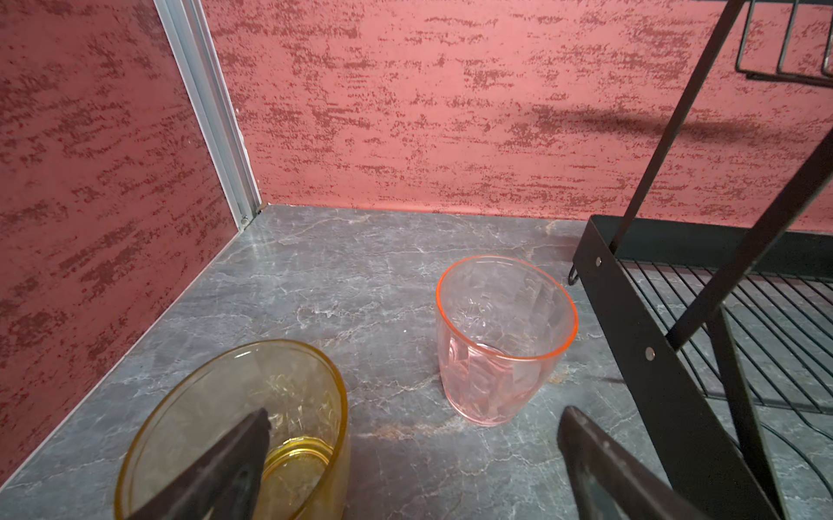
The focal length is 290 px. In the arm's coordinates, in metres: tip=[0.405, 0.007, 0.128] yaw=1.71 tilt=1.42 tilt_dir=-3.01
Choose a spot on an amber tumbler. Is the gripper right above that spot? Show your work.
Amber tumbler: pixel (216, 405)
Spot straight below the gripper: below the picture
Gap right in the picture ≈ -0.096 m
Gap up in the picture ≈ 0.033 m
Picture right, in the arm's axes = (cos(yaw), sin(yaw)) = (cos(1.71), sin(1.71)) = (-0.139, 0.990)
Picture up, in the arm's axes = (-sin(yaw), cos(yaw)) = (-0.990, -0.139)
Move = gap right × picture right + gap up × picture up = -0.096 × (-0.139, 0.990) + 0.033 × (-0.990, -0.139) = (-0.019, -0.100) m
Target = tip + move = (0.405, 0.007) + (-0.019, -0.100) = (0.386, -0.093) m
Length of the move = √((-0.019)² + (-0.100)²) = 0.102 m
Lined up (within 0.02 m)? 0.102 ≥ 0.02, so no
